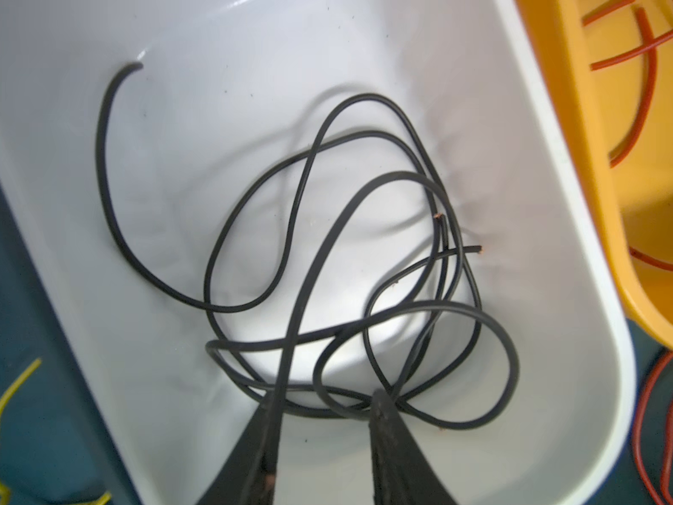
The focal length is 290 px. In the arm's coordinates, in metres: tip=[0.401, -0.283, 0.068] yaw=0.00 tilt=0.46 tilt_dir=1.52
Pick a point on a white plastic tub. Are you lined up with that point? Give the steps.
White plastic tub: at (250, 66)
Spot straight below the gripper: (318, 361)
Offset right in the picture ≈ -0.035 m
Offset up in the picture ≈ 0.136 m
Picture right, in the arm's axes = (cos(yaw), sin(yaw)) = (cos(0.00), sin(0.00)) = (1.000, 0.000)
Picture up, in the arm's axes = (-sin(yaw), cos(yaw)) = (0.000, 1.000)
Move = offset right · picture right + offset up · picture up = -0.035 · (1.000, 0.000) + 0.136 · (0.000, 1.000) = (-0.035, 0.136) m
Target = tip + move = (0.401, -0.283) + (-0.035, 0.136) = (0.366, -0.147) m
Distance to move = √((-0.035)² + 0.136²) = 0.140 m
Lined up (within 0.02 m)? 0.140 ≥ 0.02, so no
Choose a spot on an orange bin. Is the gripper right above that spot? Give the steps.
Orange bin: at (662, 203)
Spot straight below the gripper: (318, 361)
Offset right in the picture ≈ 0.189 m
Offset up in the picture ≈ 0.073 m
Picture right, in the arm's axes = (cos(yaw), sin(yaw)) = (cos(0.00), sin(0.00)) = (1.000, 0.000)
Picture up, in the arm's axes = (-sin(yaw), cos(yaw)) = (0.000, 1.000)
Move = offset right · picture right + offset up · picture up = 0.189 · (1.000, 0.000) + 0.073 · (0.000, 1.000) = (0.189, 0.073) m
Target = tip + move = (0.401, -0.283) + (0.189, 0.073) = (0.590, -0.210) m
Distance to move = √(0.189² + 0.073²) = 0.203 m
Lined up (within 0.02 m)? 0.203 ≥ 0.02, so no
